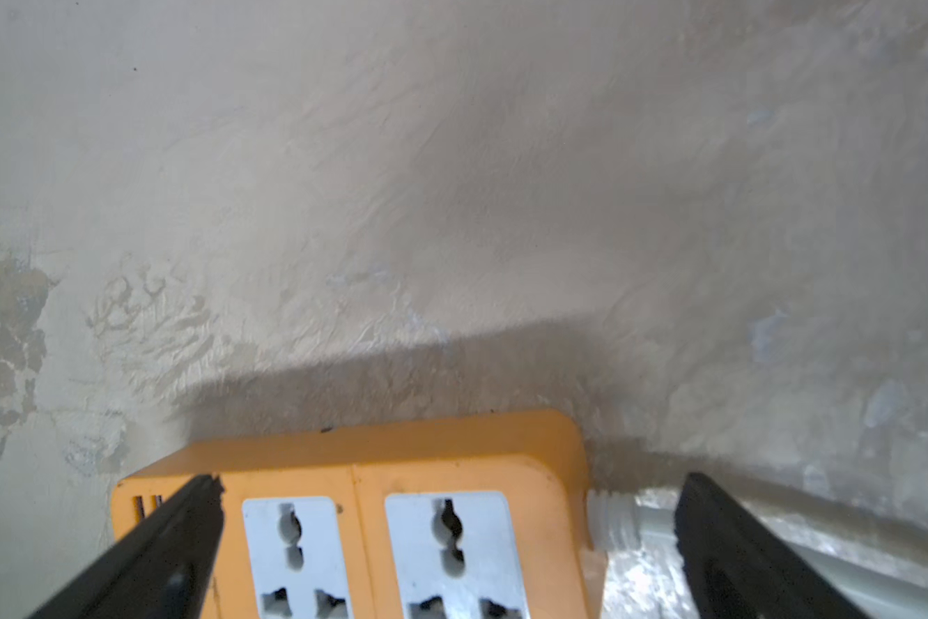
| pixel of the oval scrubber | oval scrubber not found |
| the orange power strip at column 403, row 456 left or right of hand | left |
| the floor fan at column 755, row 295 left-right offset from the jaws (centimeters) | not found |
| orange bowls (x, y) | orange bowls not found |
